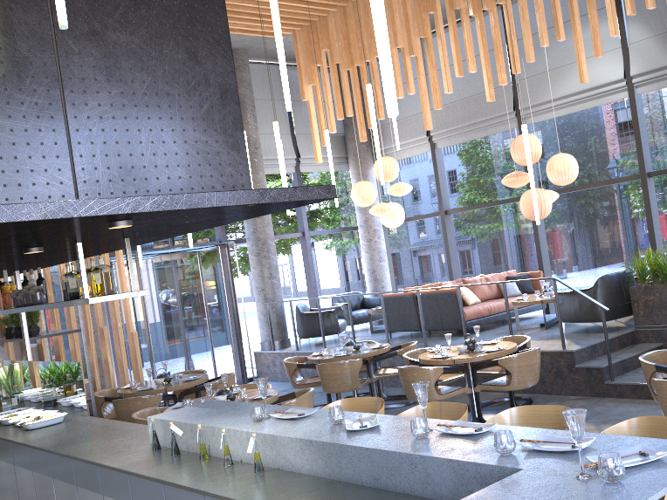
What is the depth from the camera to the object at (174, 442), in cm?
467.5
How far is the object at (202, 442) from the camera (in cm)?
446.7
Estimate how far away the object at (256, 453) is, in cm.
399.6
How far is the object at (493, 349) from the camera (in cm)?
825.6
